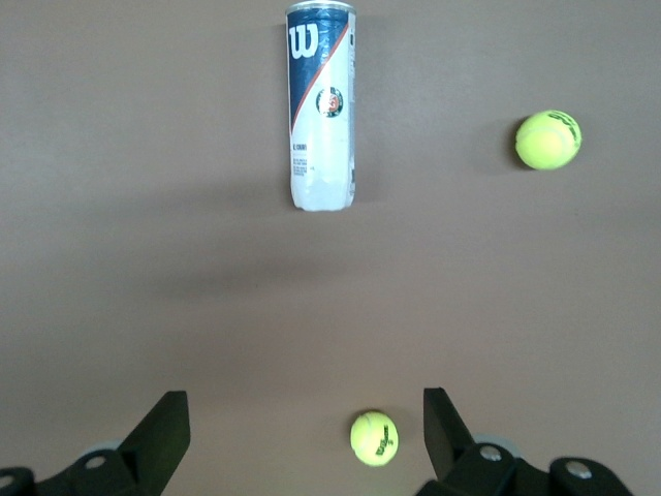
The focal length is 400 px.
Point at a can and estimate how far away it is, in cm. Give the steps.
Pixel: (320, 26)
Edges: (289, 105), (353, 105)
Apparent size = 353 - 289 = 64 px
Real size: about 6.8 cm
Depth = focal length * real size / apparent size = 400 * 6.8 / 64 = 42.5 cm
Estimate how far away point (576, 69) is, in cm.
47.4
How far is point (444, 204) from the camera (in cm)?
51.6
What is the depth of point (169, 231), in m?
0.52
